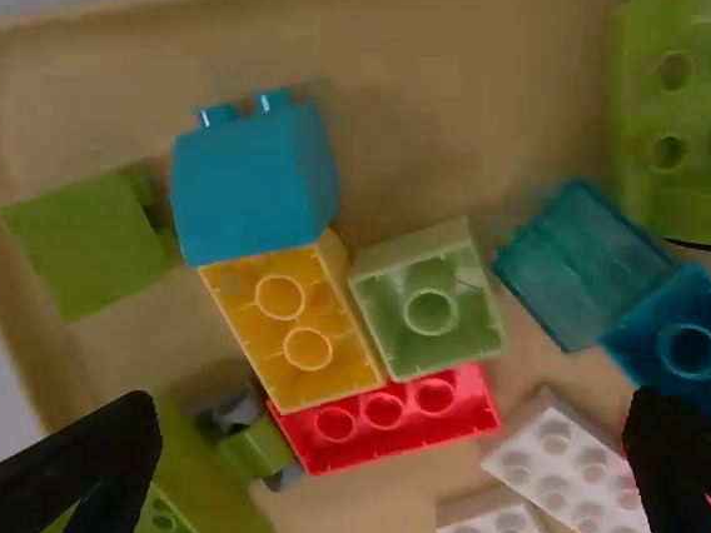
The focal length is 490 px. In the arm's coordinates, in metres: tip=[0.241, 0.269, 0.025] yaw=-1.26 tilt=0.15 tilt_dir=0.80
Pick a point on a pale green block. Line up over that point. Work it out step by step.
Pale green block: at (431, 303)
Spot straight below the gripper: (403, 326)
Gap right in the picture ≈ 0.008 m
Gap up in the picture ≈ 0.005 m
Picture right, in the arm's axes = (cos(yaw), sin(yaw)) = (cos(-1.26), sin(-1.26)) = (0.306, -0.952)
Picture up, in the arm's axes = (-sin(yaw), cos(yaw)) = (0.952, 0.306)
Move = gap right × picture right + gap up × picture up = 0.008 × (0.306, -0.952) + 0.005 × (0.952, 0.306) = (0.007, -0.006) m
Target = tip + move = (0.241, 0.269) + (0.007, -0.006) = (0.248, 0.263) m
Length of the move = √(0.007² + (-0.006)²) = 0.009 m
Lined up before moving (within 0.02 m)? 0.009 < 0.02, so yes
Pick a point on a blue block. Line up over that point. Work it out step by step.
Blue block: at (249, 185)
Spot straight below the gripper: (403, 326)
Gap right in the picture ≈ -0.035 m
Gap up in the picture ≈ 0.039 m
Picture right, in the arm's axes = (cos(yaw), sin(yaw)) = (cos(-1.26), sin(-1.26)) = (0.306, -0.952)
Picture up, in the arm's axes = (-sin(yaw), cos(yaw)) = (0.952, 0.306)
Move = gap right × picture right + gap up × picture up = -0.035 × (0.306, -0.952) + 0.039 × (0.952, 0.306) = (0.026, 0.045) m
Target = tip + move = (0.241, 0.269) + (0.026, 0.045) = (0.267, 0.314) m
Length of the move = √(0.026² + 0.045²) = 0.052 m
Lined up before moving (within 0.02 m)? 0.052 ≥ 0.02, so no
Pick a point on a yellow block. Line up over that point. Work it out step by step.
Yellow block: at (282, 317)
Spot straight below the gripper: (403, 326)
Gap right in the picture ≈ -0.032 m
Gap up in the picture ≈ 0.003 m
Picture right, in the arm's axes = (cos(yaw), sin(yaw)) = (cos(-1.26), sin(-1.26)) = (0.306, -0.952)
Picture up, in the arm's axes = (-sin(yaw), cos(yaw)) = (0.952, 0.306)
Move = gap right × picture right + gap up × picture up = -0.032 × (0.306, -0.952) + 0.003 × (0.952, 0.306) = (-0.007, 0.031) m
Target = tip + move = (0.241, 0.269) + (-0.007, 0.031) = (0.234, 0.300) m
Length of the move = √((-0.007)² + 0.031²) = 0.032 m
Lined up before moving (within 0.02 m)? 0.032 ≥ 0.02, so no
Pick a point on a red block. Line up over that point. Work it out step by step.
Red block: at (387, 416)
Spot straight below the gripper: (403, 326)
Gap right in the picture ≈ -0.005 m
Gap up in the picture ≈ -0.039 m
Picture right, in the arm's axes = (cos(yaw), sin(yaw)) = (cos(-1.26), sin(-1.26)) = (0.306, -0.952)
Picture up, in the arm's axes = (-sin(yaw), cos(yaw)) = (0.952, 0.306)
Move = gap right × picture right + gap up × picture up = -0.005 × (0.306, -0.952) + (-0.039) × (0.952, 0.306) = (-0.039, -0.007) m
Target = tip + move = (0.241, 0.269) + (-0.039, -0.007) = (0.202, 0.262) m
Length of the move = √((-0.039)² + (-0.007)²) = 0.040 m
Lined up before moving (within 0.02 m)? 0.040 ≥ 0.02, so no
